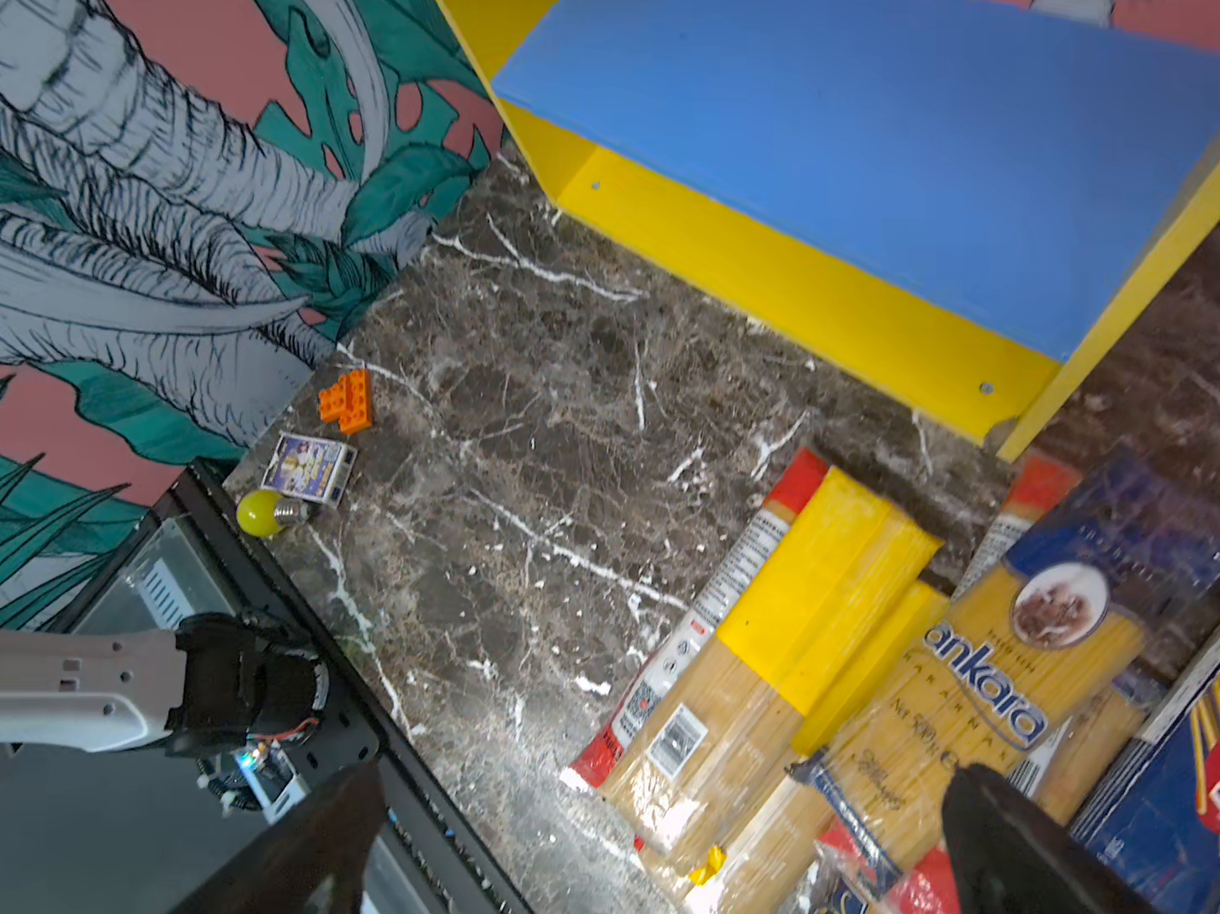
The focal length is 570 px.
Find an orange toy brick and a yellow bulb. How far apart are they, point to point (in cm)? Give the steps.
Orange toy brick: at (343, 402), depth ≈ 60.1 cm
Yellow bulb: at (254, 514), depth ≈ 55.8 cm
Gap across the image ≈ 12.5 cm
Depth gap = 60.1 − 55.8 = 4.3 cm
Total distance = √(gap across the image² + depth gap²) = √(12.5² + 4.3²) = 13.2 cm
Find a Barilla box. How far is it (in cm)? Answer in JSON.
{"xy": [1207, 791], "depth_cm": 30.6}
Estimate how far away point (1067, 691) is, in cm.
30.6
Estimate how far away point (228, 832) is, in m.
0.50
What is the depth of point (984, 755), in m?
0.31
